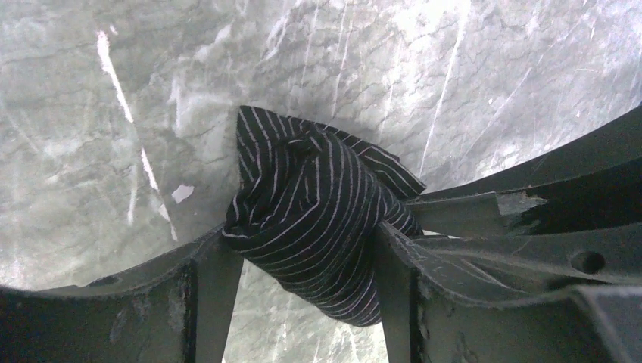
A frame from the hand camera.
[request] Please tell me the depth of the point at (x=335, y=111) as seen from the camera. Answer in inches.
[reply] 6.4 in
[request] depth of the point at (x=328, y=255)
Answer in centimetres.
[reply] 12.8 cm
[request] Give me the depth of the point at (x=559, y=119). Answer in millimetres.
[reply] 275 mm
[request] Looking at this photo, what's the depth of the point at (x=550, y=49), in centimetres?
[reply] 23.9 cm
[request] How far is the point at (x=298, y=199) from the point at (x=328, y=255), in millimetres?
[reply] 25 mm
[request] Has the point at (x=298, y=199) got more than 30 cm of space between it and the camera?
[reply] nope
